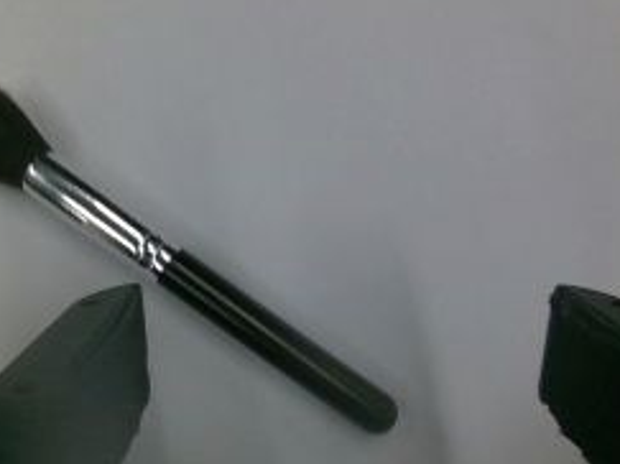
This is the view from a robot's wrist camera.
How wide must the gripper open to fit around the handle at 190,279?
0.01 m.
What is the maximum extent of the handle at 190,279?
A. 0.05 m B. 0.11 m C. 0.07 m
C
